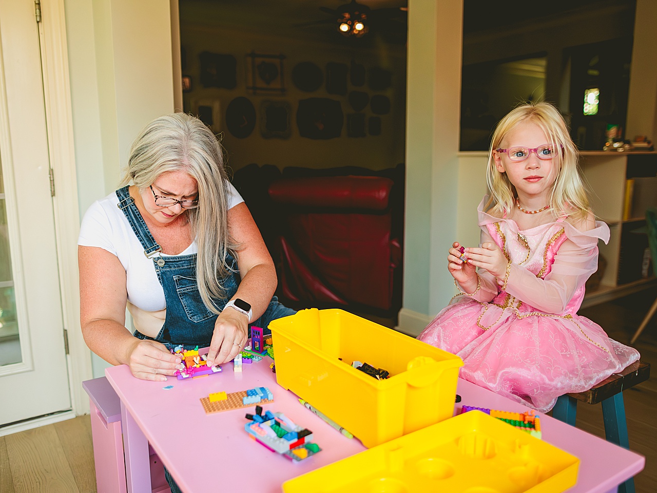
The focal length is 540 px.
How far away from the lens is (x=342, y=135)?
7.91 meters

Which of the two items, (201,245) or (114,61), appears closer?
(201,245)

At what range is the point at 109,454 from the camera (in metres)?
1.36

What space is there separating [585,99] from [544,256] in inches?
260

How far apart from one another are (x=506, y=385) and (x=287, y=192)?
2.50 metres

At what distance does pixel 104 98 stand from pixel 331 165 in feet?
19.1

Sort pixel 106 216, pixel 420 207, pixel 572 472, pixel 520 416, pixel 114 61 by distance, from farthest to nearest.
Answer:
1. pixel 420 207
2. pixel 114 61
3. pixel 106 216
4. pixel 520 416
5. pixel 572 472

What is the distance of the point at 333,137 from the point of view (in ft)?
25.7

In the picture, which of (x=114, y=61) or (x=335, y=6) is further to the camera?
(x=335, y=6)

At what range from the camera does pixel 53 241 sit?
228cm

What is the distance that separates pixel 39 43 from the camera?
2156 mm

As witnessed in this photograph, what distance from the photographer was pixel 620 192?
414cm

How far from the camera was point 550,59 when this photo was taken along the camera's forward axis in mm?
7523

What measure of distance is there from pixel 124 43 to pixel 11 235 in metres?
0.92

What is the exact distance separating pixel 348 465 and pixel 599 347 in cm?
91

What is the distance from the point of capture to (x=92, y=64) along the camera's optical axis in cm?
224

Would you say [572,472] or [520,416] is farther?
[520,416]

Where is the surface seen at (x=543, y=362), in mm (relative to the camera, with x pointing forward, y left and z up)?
(1302, -514, -277)

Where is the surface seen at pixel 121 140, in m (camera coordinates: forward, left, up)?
(2.08, 0.81, 0.41)

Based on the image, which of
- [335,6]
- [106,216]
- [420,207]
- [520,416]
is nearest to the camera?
[520,416]

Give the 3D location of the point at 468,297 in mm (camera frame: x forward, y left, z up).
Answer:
(1617, -417, -151)

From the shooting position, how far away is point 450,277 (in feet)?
11.2

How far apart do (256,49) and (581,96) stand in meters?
4.38
